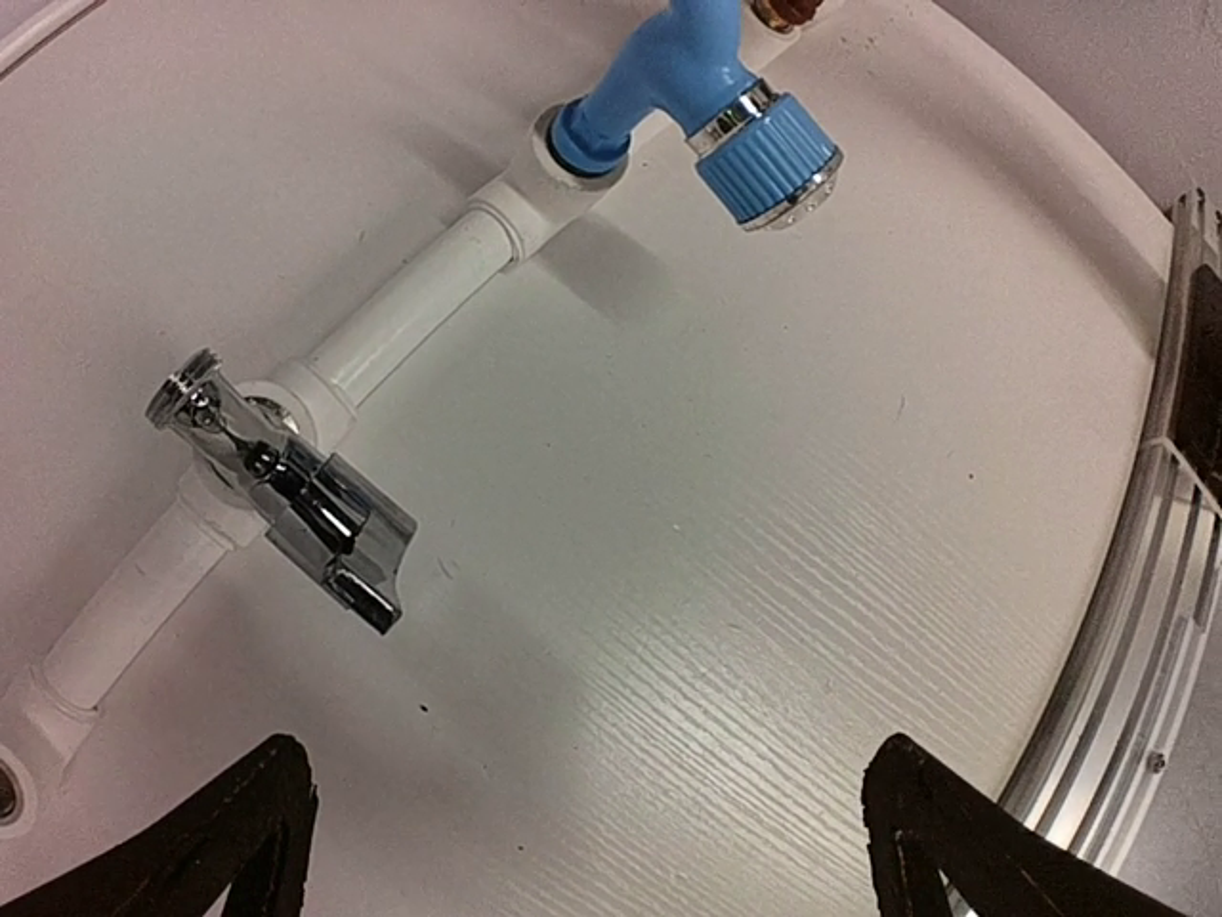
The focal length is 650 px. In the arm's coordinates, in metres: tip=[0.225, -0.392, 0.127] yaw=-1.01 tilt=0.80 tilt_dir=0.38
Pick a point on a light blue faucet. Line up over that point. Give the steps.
Light blue faucet: pixel (716, 106)
Where the gripper would land: (532, 718)
Offset right in the picture ≈ 0.035 m
Offset up in the picture ≈ 0.157 m
Picture right, in the arm's axes = (cos(yaw), sin(yaw)) = (cos(-1.01), sin(-1.01)) = (0.532, -0.847)
Picture up, in the arm's axes = (-sin(yaw), cos(yaw)) = (0.847, 0.532)
Move = offset right × picture right + offset up × picture up = 0.035 × (0.532, -0.847) + 0.157 × (0.847, 0.532) = (0.152, 0.054) m
Goal = tip + move = (0.225, -0.392) + (0.152, 0.054) = (0.377, -0.338) m
Length of the move = √(0.152² + 0.054²) = 0.161 m
Lined up before moving (within 0.02 m)? 0.161 ≥ 0.02, so no
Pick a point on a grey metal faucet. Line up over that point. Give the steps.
Grey metal faucet: pixel (289, 497)
Where the gripper would land: (532, 718)
Offset right in the picture ≈ -0.063 m
Offset up in the picture ≈ 0.052 m
Picture right, in the arm's axes = (cos(yaw), sin(yaw)) = (cos(-1.01), sin(-1.01)) = (0.532, -0.847)
Picture up, in the arm's axes = (-sin(yaw), cos(yaw)) = (0.847, 0.532)
Move = offset right × picture right + offset up × picture up = -0.063 × (0.532, -0.847) + 0.052 × (0.847, 0.532) = (0.011, 0.081) m
Goal = tip + move = (0.225, -0.392) + (0.011, 0.081) = (0.236, -0.311) m
Length of the move = √(0.011² + 0.081²) = 0.082 m
Lined up before moving (within 0.02 m)? 0.082 ≥ 0.02, so no
